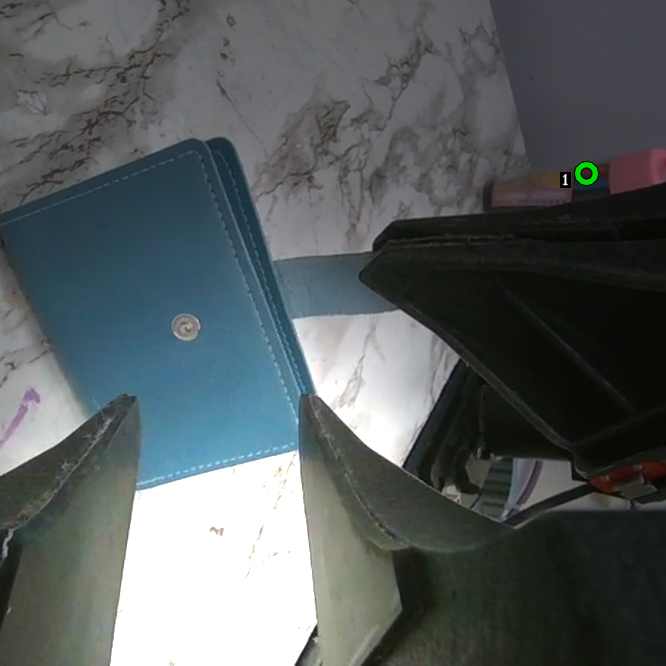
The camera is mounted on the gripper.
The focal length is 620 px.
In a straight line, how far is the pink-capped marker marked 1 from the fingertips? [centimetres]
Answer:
43.2 centimeters
